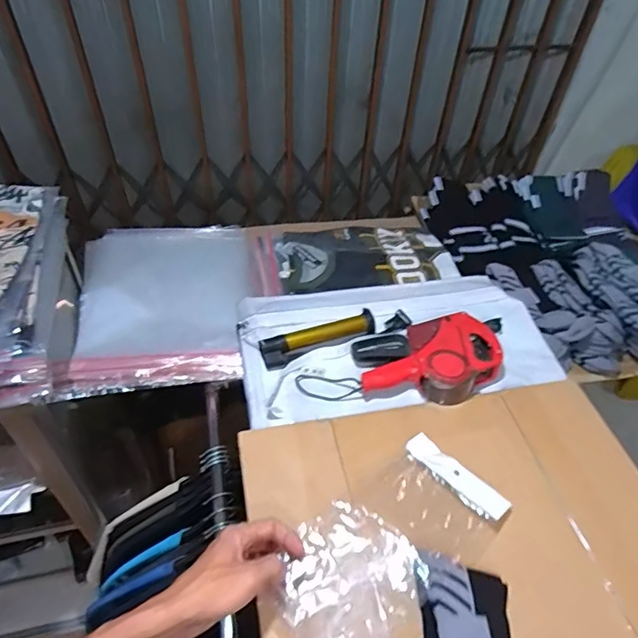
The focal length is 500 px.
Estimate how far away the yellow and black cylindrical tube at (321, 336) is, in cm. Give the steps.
Edge pixels: (262, 356), (375, 322)
True size ~ 18.4 cm
Apparent size = sqrt((375 - 262)**2 + (356 - 322)**2) = 118 px
Distance = focal length * true size / apparent size = 500 * 18.4 / 118 = 78.0 cm
